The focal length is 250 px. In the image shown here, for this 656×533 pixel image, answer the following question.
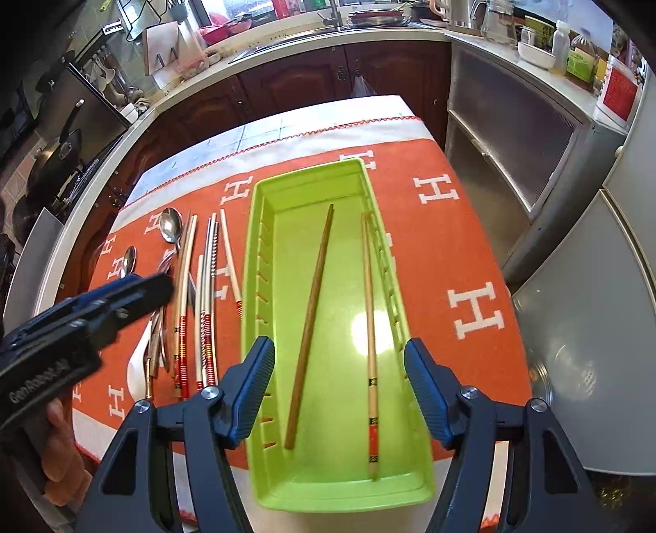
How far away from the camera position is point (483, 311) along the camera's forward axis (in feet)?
0.631

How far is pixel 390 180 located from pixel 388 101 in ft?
0.853

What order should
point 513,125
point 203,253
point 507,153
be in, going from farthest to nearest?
1. point 507,153
2. point 513,125
3. point 203,253

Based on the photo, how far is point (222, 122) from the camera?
0.729 meters

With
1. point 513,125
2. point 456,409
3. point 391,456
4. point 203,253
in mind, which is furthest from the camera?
point 513,125

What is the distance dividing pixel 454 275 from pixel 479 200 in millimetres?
723

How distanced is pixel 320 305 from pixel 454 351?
0.122 metres

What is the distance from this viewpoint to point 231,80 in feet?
1.948

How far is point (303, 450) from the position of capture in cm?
16.5

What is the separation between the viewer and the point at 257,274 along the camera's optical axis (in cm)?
21.0

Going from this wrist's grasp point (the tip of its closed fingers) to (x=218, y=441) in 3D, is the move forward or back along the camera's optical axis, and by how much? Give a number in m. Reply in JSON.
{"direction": "back", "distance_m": 0.072}

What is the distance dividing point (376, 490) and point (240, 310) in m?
0.199

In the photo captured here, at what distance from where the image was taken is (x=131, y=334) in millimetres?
246

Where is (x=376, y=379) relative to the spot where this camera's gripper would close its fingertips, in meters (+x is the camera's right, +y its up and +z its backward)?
(0.027, -0.039, -0.051)

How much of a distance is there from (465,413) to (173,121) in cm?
111.2

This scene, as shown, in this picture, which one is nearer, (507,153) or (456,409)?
(456,409)

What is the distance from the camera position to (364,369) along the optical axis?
0.187 metres

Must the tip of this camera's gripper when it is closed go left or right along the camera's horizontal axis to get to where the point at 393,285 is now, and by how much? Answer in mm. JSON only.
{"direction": "right", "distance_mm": 36}

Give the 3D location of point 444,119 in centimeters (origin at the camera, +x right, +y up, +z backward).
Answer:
(43.6, 66.6, -81.7)

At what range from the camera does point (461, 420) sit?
0.210 feet

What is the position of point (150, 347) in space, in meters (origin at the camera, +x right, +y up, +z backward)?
(-0.222, -0.079, -0.226)

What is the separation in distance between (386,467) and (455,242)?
0.210 meters

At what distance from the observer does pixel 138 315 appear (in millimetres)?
100

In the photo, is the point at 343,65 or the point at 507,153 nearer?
the point at 507,153

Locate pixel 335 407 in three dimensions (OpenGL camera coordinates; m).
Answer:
(-0.003, -0.099, -0.178)

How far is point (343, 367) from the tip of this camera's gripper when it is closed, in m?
0.070

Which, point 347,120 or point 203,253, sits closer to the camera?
point 203,253
